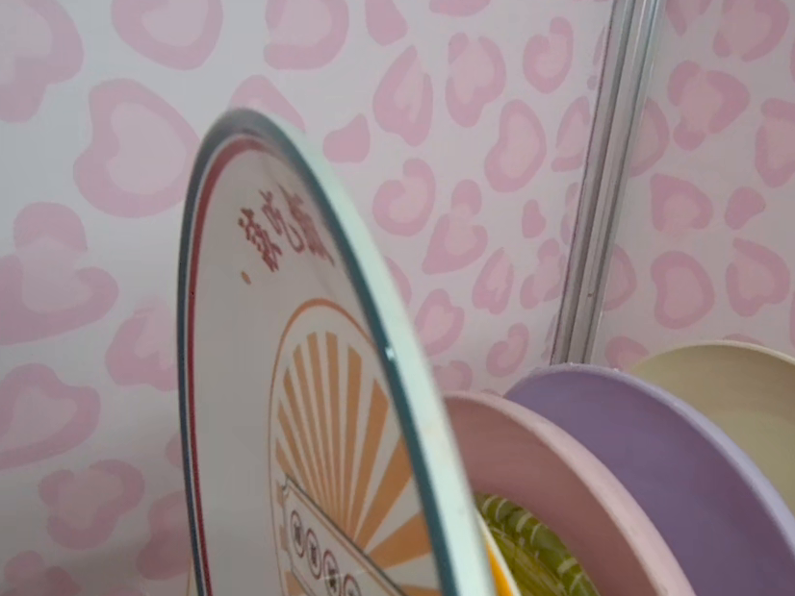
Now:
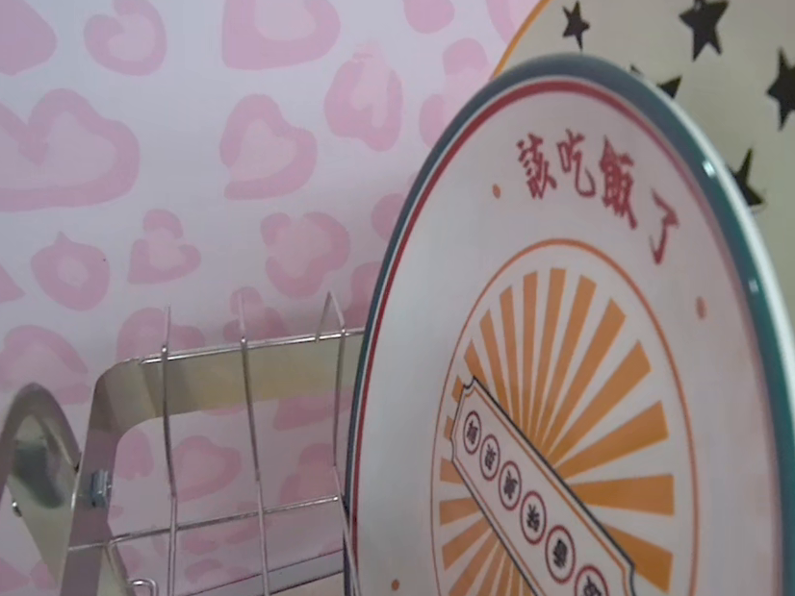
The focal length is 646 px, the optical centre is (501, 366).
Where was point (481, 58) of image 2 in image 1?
hidden
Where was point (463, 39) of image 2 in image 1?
hidden
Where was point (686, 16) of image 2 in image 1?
hidden
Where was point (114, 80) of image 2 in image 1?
out of view
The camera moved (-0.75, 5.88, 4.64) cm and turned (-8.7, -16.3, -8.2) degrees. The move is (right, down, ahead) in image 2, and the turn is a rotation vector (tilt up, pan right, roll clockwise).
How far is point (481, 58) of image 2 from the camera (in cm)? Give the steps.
Same point in image 1: hidden, so can't triangulate
Depth by eye ≈ 43.7 cm
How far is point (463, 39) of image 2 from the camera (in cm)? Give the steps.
Same point in image 1: hidden, so can't triangulate
Depth by eye ≈ 42.5 cm
